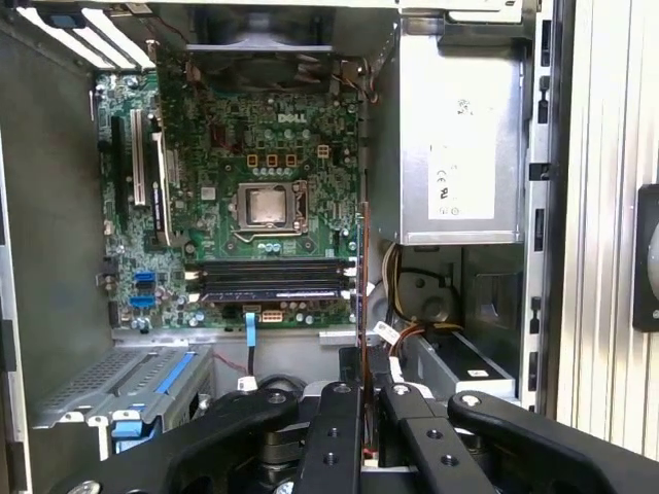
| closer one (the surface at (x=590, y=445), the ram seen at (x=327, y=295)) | surface at (x=590, y=445) |
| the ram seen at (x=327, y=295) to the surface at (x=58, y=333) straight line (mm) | 222 |
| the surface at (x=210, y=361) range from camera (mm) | 406 |
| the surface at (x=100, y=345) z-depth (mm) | 379 |
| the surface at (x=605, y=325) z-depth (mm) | 435 |
